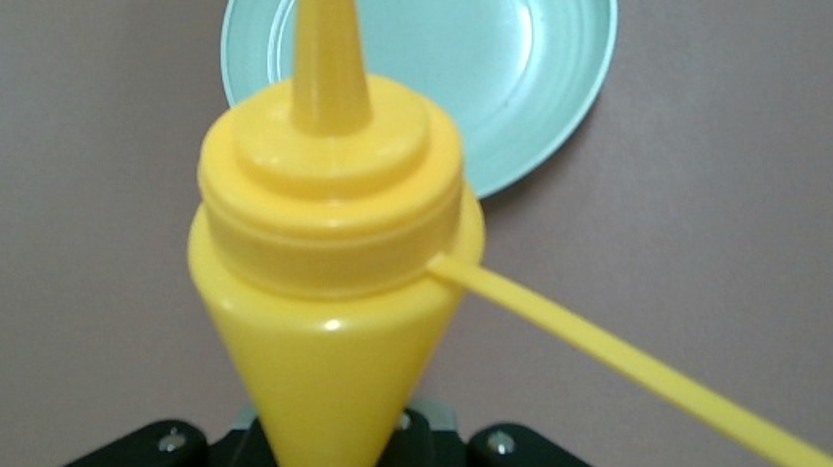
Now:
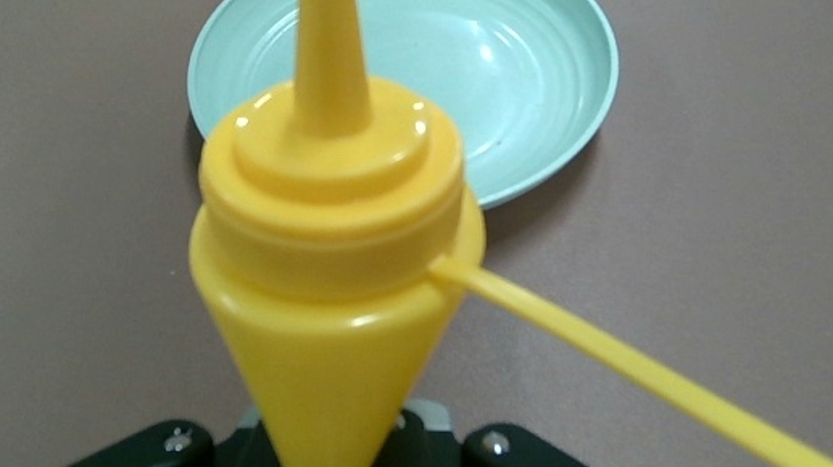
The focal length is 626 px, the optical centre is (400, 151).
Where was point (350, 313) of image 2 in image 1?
moved
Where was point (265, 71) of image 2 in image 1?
[288, 43]
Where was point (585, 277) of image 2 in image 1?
[580, 234]
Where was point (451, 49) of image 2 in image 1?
out of view
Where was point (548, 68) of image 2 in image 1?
[554, 12]
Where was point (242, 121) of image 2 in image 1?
moved
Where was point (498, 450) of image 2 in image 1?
on the gripper
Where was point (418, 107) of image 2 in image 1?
moved
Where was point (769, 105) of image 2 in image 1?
[779, 30]
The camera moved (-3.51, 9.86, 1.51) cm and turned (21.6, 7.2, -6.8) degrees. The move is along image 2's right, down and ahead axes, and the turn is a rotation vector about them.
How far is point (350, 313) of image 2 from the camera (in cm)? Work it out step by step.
In image 1: it moved, so can't triangulate
Depth by eye ≈ 9.8 cm
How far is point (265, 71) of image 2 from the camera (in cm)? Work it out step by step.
In image 1: (288, 43)
Lens distortion: small
With the camera's turn undone = (288, 43) rotated by (-21.6, -7.2, 6.8) degrees = (203, 264)
Disparity in y = 264 − 71 = 193 px
Pixels from centre = 264 − 151 = 113 px
Depth = (focal length × move down − pixels from centre × move ahead) / disparity = (626 × 9.86 − 113 × 1.51) / 193 = (6172.36 − 170.63) / 193 = 6001.73 / 193 = 31.1 cm
